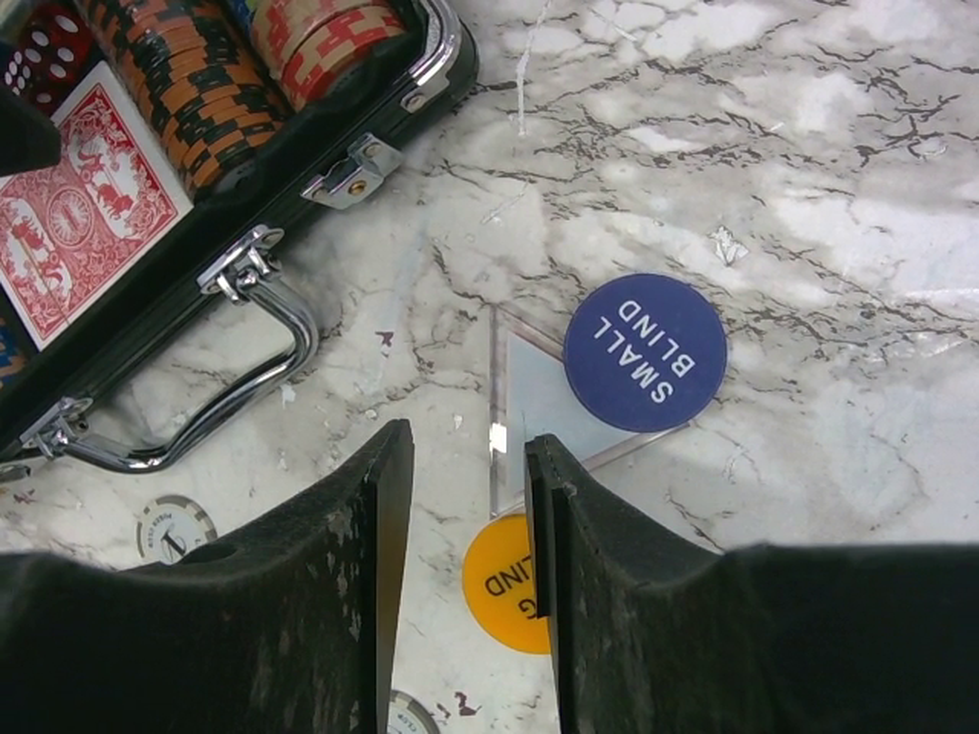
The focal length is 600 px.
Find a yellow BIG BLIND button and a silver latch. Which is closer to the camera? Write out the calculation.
Yellow BIG BLIND button: pixel (497, 569), depth ≈ 20.5 cm
Silver latch: pixel (358, 175), depth ≈ 17.2 cm
Compare the depths: 17.2 < 20.5
Closer to the camera: silver latch
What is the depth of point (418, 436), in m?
0.212
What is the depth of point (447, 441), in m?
0.209
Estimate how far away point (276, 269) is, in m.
0.187
